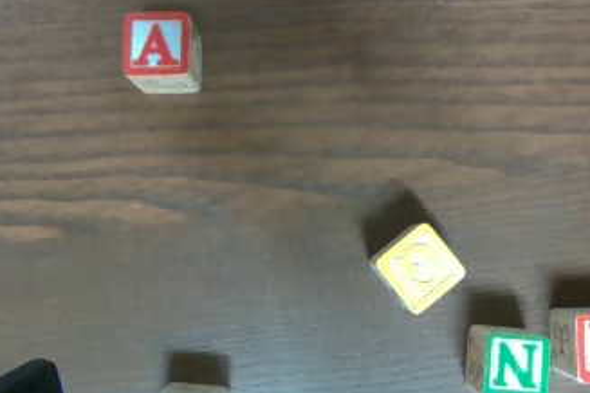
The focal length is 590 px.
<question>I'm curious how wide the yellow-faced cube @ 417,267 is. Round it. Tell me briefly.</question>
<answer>The yellow-faced cube @ 417,267 is roughly 3 centimeters across.</answer>
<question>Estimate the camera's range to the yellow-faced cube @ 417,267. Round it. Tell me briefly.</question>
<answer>The distance between the lens and the yellow-faced cube @ 417,267 is 26 centimeters.</answer>
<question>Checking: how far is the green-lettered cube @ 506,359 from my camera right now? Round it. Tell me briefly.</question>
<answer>The estimated depth of the green-lettered cube @ 506,359 from the camera is 26 centimeters.</answer>
